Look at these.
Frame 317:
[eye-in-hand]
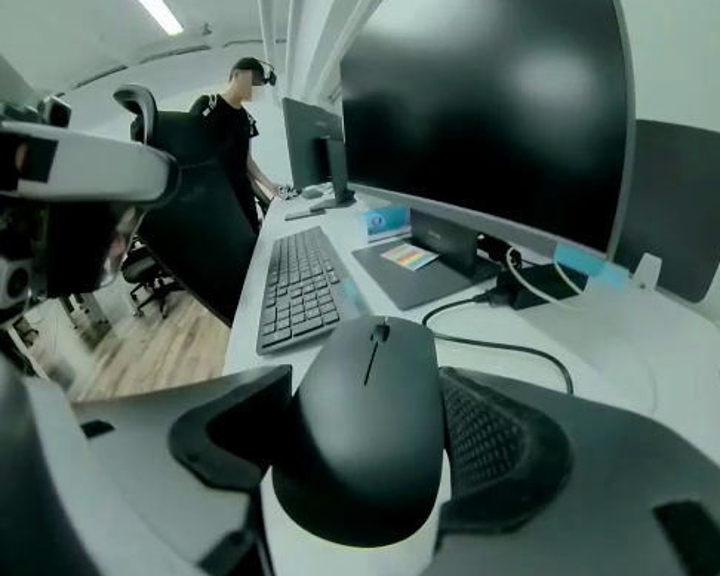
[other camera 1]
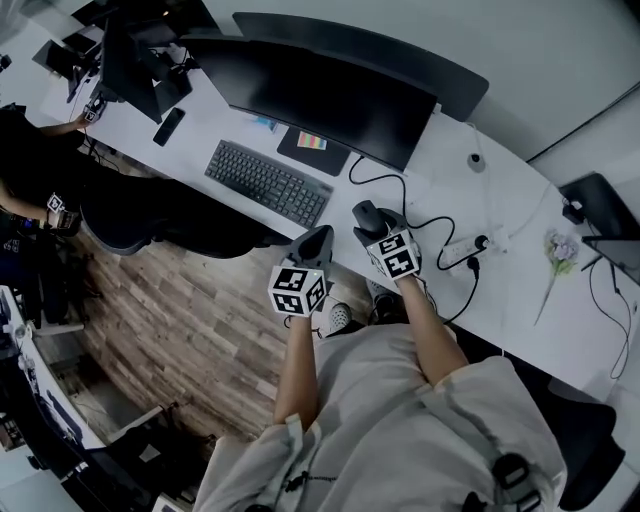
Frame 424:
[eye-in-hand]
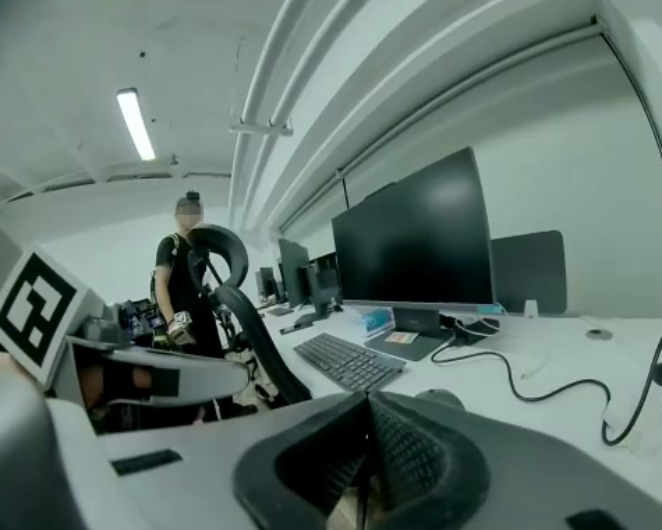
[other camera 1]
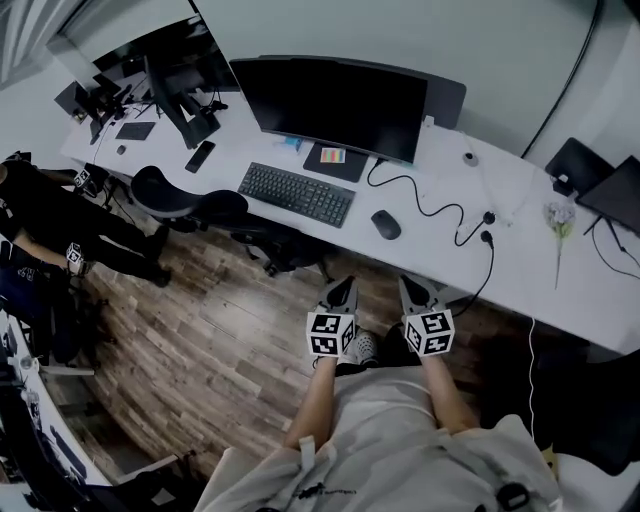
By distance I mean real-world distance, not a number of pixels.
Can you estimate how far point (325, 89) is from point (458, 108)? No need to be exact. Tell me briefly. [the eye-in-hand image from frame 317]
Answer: roughly 270 centimeters
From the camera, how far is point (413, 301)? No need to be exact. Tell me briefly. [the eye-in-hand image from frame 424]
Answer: Around 49 centimeters.
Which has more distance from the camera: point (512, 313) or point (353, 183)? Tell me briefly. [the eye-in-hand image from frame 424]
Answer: Point (353, 183) is farther.
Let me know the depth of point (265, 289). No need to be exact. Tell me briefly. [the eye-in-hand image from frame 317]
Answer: Roughly 35 centimeters.
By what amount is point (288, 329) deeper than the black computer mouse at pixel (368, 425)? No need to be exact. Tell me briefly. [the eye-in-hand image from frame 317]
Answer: About 18 centimeters.
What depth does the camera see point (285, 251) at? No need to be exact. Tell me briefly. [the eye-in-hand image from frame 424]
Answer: Roughly 100 centimeters.
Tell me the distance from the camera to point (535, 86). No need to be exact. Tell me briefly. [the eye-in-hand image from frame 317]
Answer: 9 centimeters, roughly.
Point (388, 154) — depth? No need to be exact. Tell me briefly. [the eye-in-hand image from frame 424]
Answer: Approximately 122 centimeters.
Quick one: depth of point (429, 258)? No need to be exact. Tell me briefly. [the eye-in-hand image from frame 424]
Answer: 43 centimeters.
